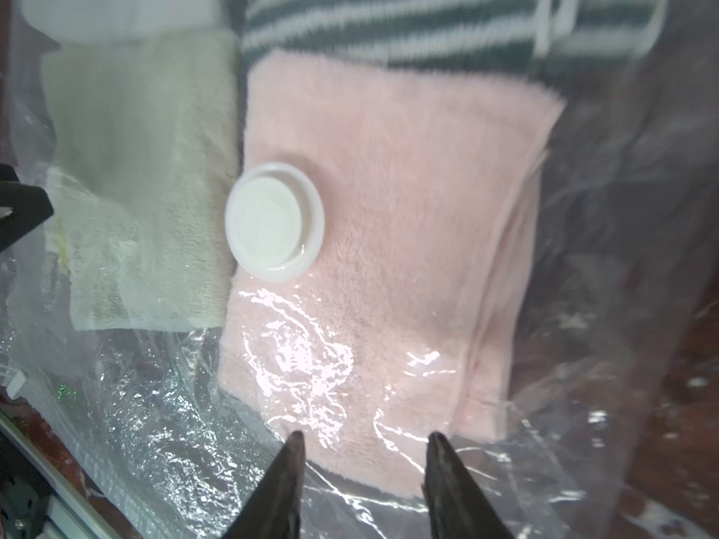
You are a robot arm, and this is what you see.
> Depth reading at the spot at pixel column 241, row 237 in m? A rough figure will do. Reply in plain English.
Measured from the camera, the spot at pixel column 241, row 237 is 0.14 m away.
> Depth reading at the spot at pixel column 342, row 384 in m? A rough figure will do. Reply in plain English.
Measured from the camera, the spot at pixel column 342, row 384 is 0.15 m away.
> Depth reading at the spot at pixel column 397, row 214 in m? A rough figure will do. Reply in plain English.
Measured from the camera, the spot at pixel column 397, row 214 is 0.14 m away.
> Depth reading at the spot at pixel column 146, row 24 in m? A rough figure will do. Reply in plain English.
Measured from the camera, the spot at pixel column 146, row 24 is 0.20 m away.
